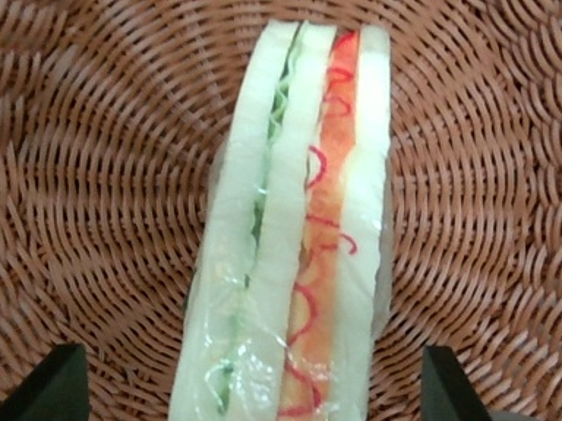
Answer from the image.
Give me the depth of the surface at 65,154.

9.5 inches

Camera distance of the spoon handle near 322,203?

I can't find the spoon handle in this picture.

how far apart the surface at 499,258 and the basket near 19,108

8.3 inches

